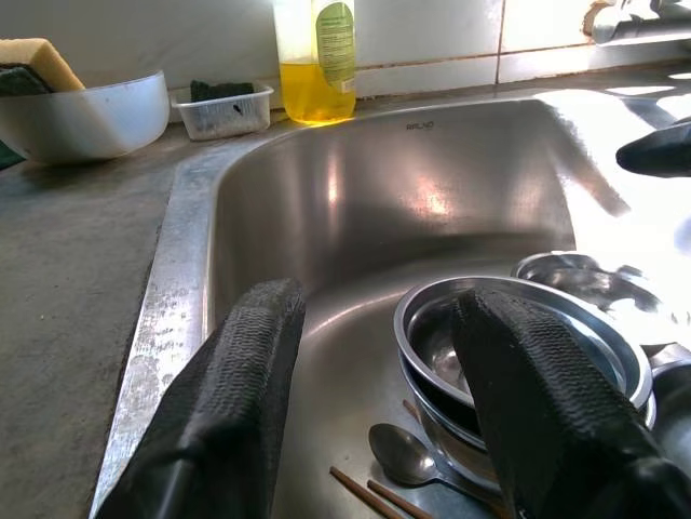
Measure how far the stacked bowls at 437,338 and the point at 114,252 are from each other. 0.220 m
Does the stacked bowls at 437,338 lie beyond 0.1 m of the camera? yes
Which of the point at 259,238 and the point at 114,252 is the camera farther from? the point at 259,238
